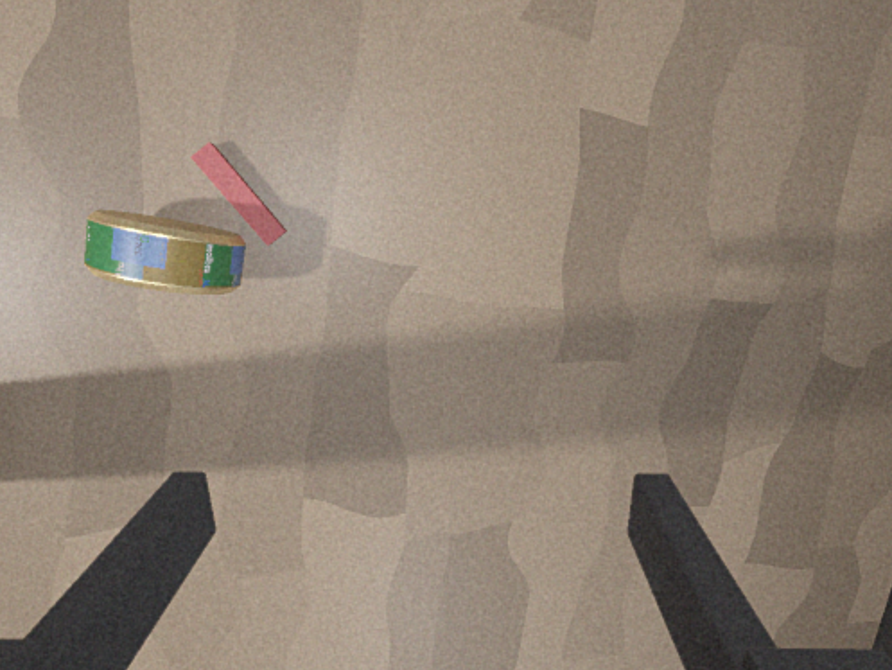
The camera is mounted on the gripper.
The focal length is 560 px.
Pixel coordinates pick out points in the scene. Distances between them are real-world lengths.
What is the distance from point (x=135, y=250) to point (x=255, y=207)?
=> 9.1cm
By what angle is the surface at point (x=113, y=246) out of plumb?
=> 66 degrees
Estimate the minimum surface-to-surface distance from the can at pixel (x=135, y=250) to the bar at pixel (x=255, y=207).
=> 1.1cm
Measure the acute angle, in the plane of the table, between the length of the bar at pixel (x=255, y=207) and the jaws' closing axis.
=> 53 degrees
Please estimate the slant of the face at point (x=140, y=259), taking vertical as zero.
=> 87 degrees
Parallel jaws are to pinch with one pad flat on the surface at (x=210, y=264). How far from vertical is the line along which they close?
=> 46 degrees
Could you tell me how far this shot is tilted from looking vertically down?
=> 16 degrees
